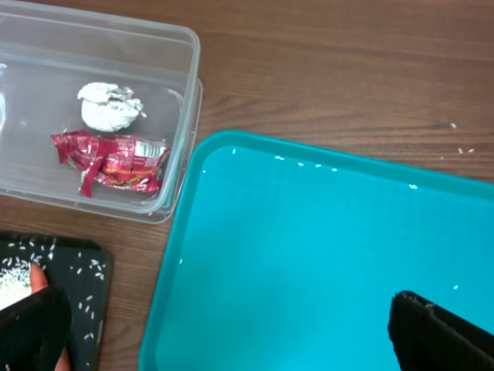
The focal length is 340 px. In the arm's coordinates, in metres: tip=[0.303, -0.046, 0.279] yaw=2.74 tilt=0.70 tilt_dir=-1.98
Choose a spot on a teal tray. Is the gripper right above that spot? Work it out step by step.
Teal tray: at (318, 229)
Where the gripper would land: (227, 278)
Gap right in the picture ≈ 0.102 m
Gap up in the picture ≈ 0.054 m
Picture right, in the arm's axes = (cos(yaw), sin(yaw)) = (cos(2.74), sin(2.74)) = (-0.920, 0.391)
Picture up, in the arm's axes = (-sin(yaw), cos(yaw)) = (-0.391, -0.920)
Move = gap right · picture right + gap up · picture up = 0.102 · (-0.920, 0.391) + 0.054 · (-0.391, -0.920) = (-0.115, -0.010) m
Goal = tip + move = (0.303, -0.046) + (-0.115, -0.010) = (0.188, -0.056) m
Length of the move = √((-0.115)² + (-0.010)²) = 0.115 m
Lined up (within 0.02 m)? 0.115 ≥ 0.02, so no
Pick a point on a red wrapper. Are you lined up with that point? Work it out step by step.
Red wrapper: at (119, 160)
Where the gripper would land: (227, 278)
Gap right in the picture ≈ -0.128 m
Gap up in the picture ≈ 0.130 m
Picture right, in the arm's axes = (cos(yaw), sin(yaw)) = (cos(2.74), sin(2.74)) = (-0.920, 0.391)
Picture up, in the arm's axes = (-sin(yaw), cos(yaw)) = (-0.391, -0.920)
Move = gap right · picture right + gap up · picture up = -0.128 · (-0.920, 0.391) + 0.130 · (-0.391, -0.920) = (0.067, -0.170) m
Goal = tip + move = (0.303, -0.046) + (0.067, -0.170) = (0.370, -0.216) m
Length of the move = √(0.067² + (-0.170)²) = 0.183 m
Lined up (within 0.02 m)? 0.183 ≥ 0.02, so no
